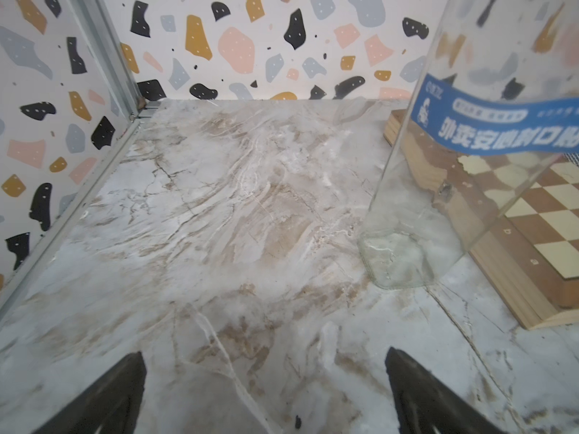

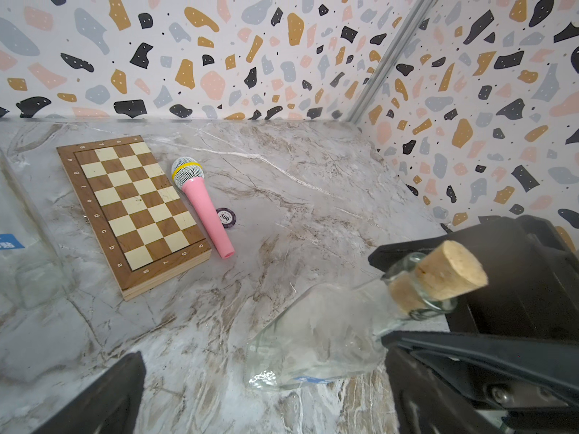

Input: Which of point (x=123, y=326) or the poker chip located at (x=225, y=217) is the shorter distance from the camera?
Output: point (x=123, y=326)
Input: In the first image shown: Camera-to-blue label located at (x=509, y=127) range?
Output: 4.0 in
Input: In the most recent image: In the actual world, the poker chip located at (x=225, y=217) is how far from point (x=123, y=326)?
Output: 8.1 in
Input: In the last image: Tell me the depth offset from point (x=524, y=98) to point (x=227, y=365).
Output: -10.7 in
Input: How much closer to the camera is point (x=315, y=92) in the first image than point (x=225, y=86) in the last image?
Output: 4.1 in
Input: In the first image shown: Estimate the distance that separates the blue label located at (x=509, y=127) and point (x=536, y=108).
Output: 0.3 in
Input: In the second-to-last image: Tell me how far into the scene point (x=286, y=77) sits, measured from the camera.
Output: 16.4 in
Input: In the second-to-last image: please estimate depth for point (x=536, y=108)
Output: 3.8 in
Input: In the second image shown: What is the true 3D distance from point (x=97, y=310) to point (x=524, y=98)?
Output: 33.0 in
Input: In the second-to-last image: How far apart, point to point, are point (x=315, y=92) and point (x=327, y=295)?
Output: 13.8 in
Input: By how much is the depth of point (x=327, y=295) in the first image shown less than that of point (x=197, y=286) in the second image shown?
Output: 5.2 in
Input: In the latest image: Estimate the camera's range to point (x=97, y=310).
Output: 10.4 in
